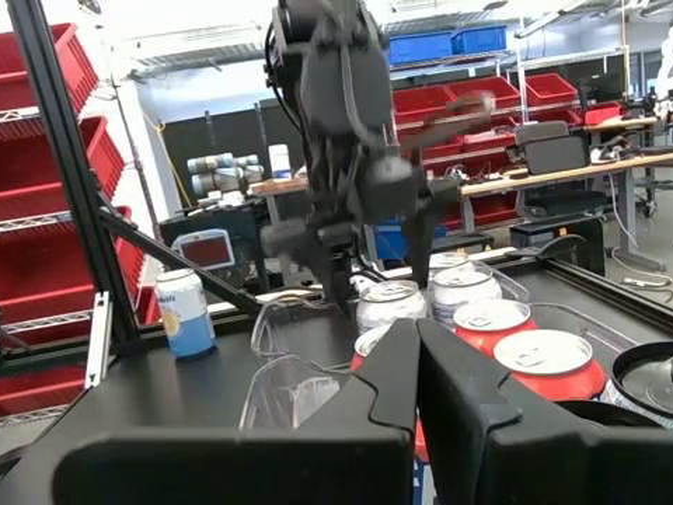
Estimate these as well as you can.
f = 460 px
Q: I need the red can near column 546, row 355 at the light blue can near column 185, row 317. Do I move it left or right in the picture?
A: left
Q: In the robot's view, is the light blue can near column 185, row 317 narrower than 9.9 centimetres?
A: yes
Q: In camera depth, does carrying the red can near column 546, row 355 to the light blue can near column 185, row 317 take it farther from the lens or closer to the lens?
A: farther
